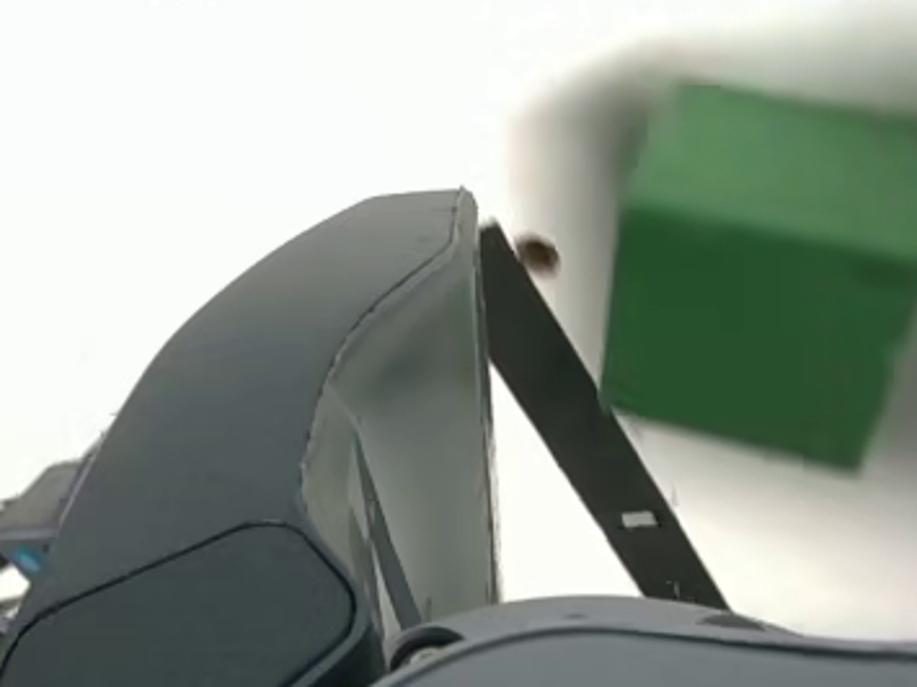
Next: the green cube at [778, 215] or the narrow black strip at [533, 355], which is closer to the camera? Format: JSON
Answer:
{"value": "green cube"}
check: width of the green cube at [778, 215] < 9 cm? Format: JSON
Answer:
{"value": true}
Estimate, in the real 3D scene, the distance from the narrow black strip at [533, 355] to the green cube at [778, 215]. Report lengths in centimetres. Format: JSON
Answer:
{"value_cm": 8.5}
